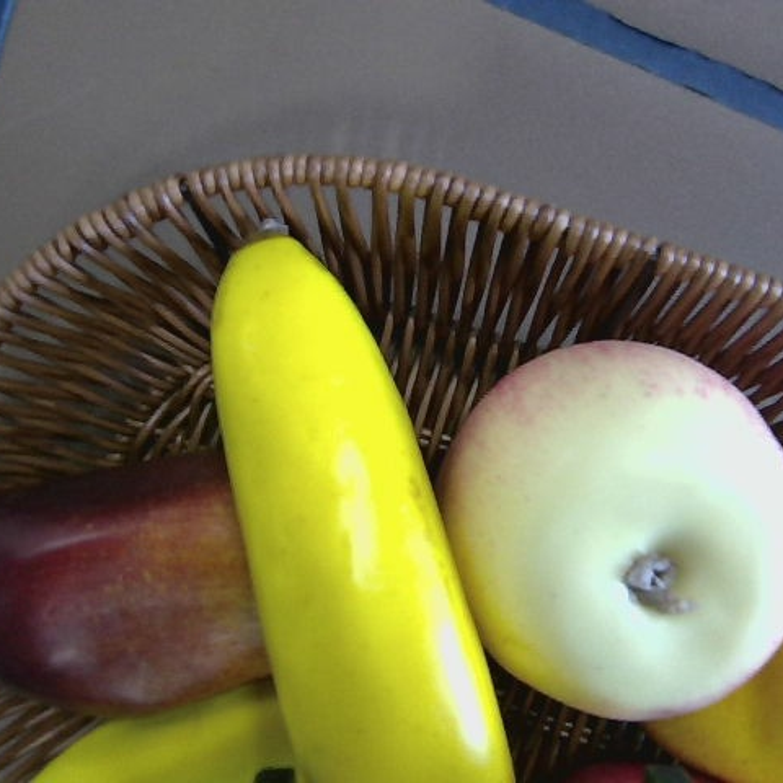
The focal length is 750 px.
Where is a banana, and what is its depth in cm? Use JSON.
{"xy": [372, 643], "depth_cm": 13.9}
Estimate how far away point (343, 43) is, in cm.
20.9
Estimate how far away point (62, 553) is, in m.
0.171
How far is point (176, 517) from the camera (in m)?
0.171
